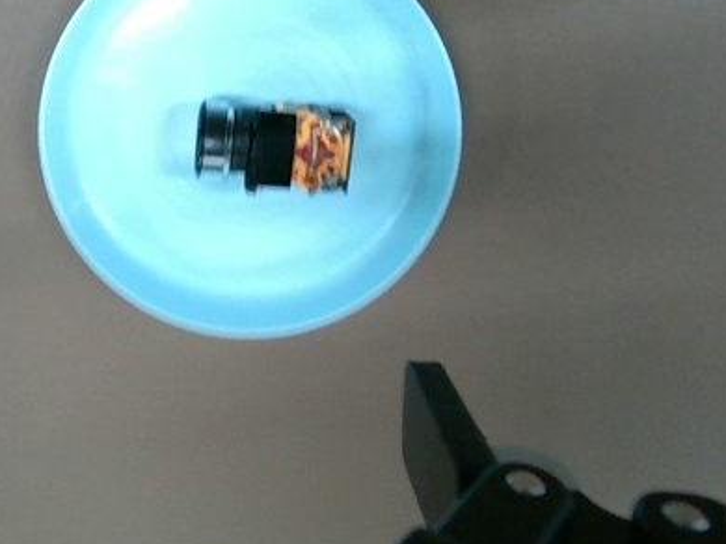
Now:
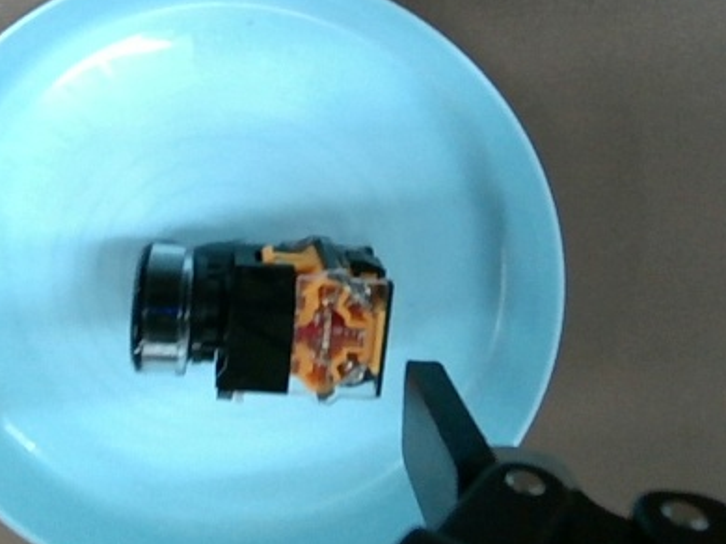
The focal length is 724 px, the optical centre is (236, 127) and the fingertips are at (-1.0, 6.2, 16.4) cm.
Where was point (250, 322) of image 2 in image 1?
[268, 146]
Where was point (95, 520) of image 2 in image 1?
[165, 276]
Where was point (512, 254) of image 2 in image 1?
[431, 114]
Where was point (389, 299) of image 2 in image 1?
[353, 131]
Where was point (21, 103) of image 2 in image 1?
[124, 13]
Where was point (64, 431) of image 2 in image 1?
[147, 219]
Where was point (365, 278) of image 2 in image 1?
[339, 119]
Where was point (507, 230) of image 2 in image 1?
[428, 99]
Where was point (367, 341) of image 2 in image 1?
[339, 159]
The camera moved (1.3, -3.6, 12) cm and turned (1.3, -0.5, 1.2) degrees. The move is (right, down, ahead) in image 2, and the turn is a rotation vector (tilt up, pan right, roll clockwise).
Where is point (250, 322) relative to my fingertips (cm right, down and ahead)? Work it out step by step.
Same point in image 1: (268, 146)
Lens distortion: small
Without the rotation = (268, 146) rotated by (-1.3, 0.5, -1.2) degrees = (275, 162)
Shift in y = 162 − 322 = -160 px
Pixels from centre = 162 − 127 = 35 px
Depth = (focal length × move down − pixels from centre × move ahead) ÷ shift = (724 × (-3.6) − 35 × 12) ÷ (-160) = (-2606.4 − 420) ÷ (-160) = -3026.4 ÷ (-160) = 18.9 cm
Right of the camera = (x − centre x) × depth ÷ focal length = (250 − 236) × 18.9 ÷ 724 = 0.4 cm
Down from the camera = (y − centre y) × depth ÷ focal length = (322 − 127) × 18.9 ÷ 724 = 5.1 cm
Offset = (right, down, depth) − fingertips = (0.4, 5.1, 18.9) − (-1.0, 6.2, 16.4) = (1.4, -1.1, 2.5) cm
Would closing now pinch that exact spot? no
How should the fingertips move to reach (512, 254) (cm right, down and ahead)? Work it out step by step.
Same point in image 1: (431, 114)
Lens distortion: small
Without the rotation = (431, 114) rotated by (-1.3, 0.5, -1.2) degrees = (438, 126)
Shift in y = 126 − 254 = -128 px
Pixels from centre = 126 − 127 = -1 px
Depth = (focal length × move down − pixels from centre × move ahead) ÷ shift = (724 × (-3.6) − (-1) × 12) ÷ (-128) = (-2606.4 − (-12)) ÷ (-128) = -2594.4 ÷ (-128) = 20.3 cm
Right of the camera = (x − centre x) × depth ÷ focal length = (512 − 236) × 20.3 ÷ 724 = 7.7 cm
Down from the camera = (y − centre y) × depth ÷ focal length = (254 − 127) × 20.3 ÷ 724 = 3.6 cm
Offset = (right, down, depth) − fingertips = (7.7, 3.6, 20.3) − (-1.0, 6.2, 16.4) = (8.7, -2.6, 3.9) cm
Would closing now pinch that exact spot? no
